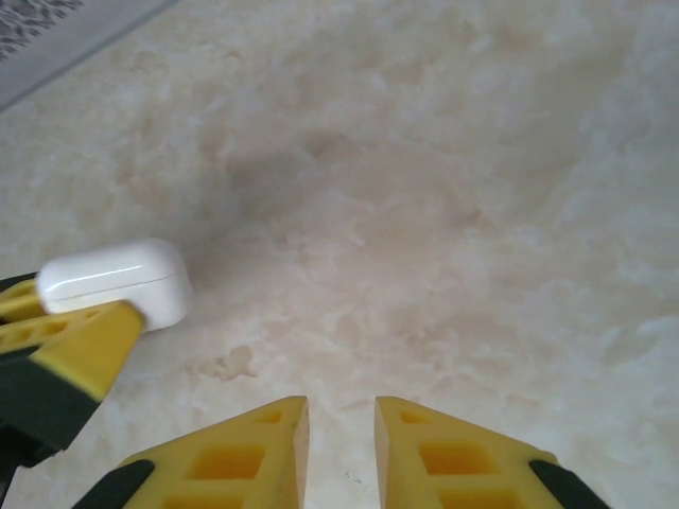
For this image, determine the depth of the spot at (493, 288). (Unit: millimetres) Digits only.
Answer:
263
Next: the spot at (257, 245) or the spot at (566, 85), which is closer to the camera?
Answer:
spot at (566, 85)
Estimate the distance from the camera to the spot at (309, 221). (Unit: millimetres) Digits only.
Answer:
340
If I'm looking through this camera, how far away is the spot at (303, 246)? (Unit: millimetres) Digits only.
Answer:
338
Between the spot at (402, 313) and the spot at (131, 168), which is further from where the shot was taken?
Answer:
spot at (131, 168)
